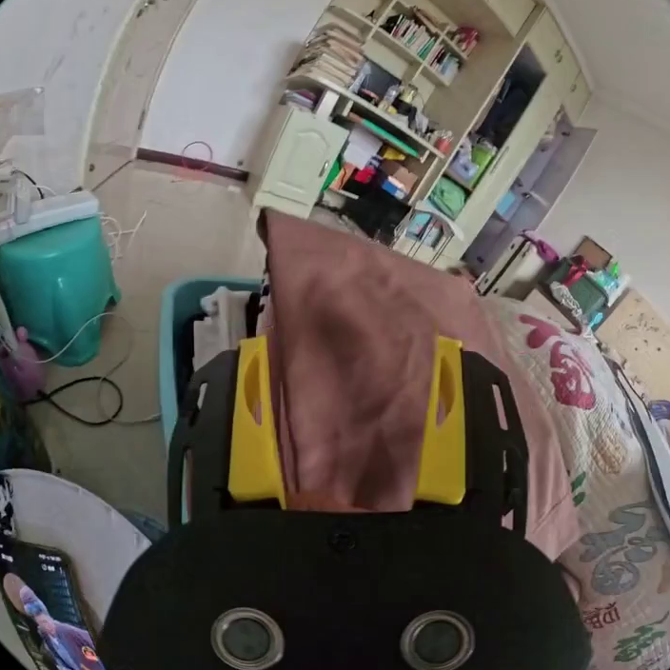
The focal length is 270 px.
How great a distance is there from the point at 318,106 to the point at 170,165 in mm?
1345

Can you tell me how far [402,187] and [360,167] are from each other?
38.6 centimetres

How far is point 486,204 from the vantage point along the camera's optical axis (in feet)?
7.305

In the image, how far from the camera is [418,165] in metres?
1.948

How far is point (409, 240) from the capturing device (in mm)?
2278

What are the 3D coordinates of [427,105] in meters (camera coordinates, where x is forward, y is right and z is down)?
(1.794, 0.808, -2.086)

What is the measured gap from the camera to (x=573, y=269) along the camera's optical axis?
1748 mm

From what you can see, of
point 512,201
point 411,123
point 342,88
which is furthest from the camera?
point 512,201

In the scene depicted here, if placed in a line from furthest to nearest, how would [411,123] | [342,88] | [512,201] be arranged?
[512,201]
[411,123]
[342,88]

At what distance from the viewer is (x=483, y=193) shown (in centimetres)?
212.5

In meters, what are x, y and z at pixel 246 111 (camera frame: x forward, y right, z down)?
(1.672, -0.761, -1.809)

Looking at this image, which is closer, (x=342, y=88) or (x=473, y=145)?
(x=342, y=88)

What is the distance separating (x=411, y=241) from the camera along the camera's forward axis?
7.523 ft

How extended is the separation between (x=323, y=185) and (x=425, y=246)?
3.880 feet

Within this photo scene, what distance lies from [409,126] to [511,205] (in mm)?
1579

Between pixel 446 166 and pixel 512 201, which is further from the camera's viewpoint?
pixel 512 201

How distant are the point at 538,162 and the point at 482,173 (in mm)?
1003

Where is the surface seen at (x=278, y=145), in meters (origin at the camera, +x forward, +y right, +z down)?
(1.478, -0.389, -1.235)

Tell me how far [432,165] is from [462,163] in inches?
12.38

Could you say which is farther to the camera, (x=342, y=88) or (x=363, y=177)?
(x=363, y=177)

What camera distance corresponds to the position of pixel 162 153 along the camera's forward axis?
168.4 centimetres

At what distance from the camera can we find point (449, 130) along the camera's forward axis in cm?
169.1

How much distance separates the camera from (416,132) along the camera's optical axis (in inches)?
70.34
